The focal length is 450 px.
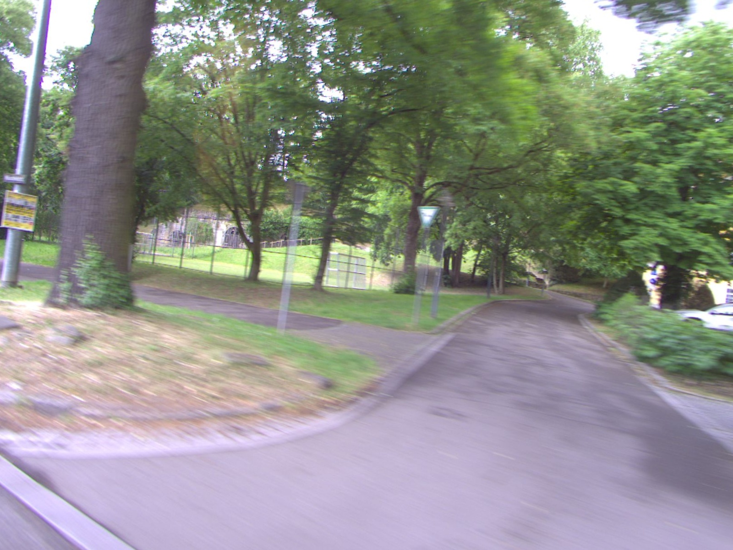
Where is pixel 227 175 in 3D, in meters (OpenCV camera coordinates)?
(-5.91, -4.05, 19.47)

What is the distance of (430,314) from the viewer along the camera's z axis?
14.4 m

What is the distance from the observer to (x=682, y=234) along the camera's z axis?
18.5 m

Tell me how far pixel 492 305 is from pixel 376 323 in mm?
13832

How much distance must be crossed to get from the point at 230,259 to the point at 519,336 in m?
45.3

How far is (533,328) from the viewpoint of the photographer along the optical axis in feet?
50.3

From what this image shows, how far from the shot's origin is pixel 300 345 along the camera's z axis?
7816 millimetres

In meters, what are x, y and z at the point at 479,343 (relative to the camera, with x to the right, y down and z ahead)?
(2.67, 1.57, 10.56)

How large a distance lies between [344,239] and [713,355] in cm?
1299

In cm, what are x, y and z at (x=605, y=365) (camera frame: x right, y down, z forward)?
(527, 192, 982)

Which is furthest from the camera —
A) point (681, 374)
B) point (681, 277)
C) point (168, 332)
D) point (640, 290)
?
point (681, 277)

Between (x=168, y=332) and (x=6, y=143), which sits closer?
(x=168, y=332)

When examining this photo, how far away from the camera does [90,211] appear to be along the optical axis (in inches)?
242

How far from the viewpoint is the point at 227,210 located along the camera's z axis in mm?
19822

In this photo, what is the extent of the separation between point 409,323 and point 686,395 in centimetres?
590

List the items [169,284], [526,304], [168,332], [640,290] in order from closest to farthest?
[168,332]
[169,284]
[640,290]
[526,304]

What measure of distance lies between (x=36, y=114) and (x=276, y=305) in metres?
7.60

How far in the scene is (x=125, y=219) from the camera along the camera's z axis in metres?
6.50

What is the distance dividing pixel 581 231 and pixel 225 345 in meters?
28.0

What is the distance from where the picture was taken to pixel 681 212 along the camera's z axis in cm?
2020

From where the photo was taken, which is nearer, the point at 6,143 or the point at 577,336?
the point at 577,336

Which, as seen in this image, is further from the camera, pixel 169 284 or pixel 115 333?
pixel 169 284

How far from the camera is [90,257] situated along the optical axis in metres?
6.18
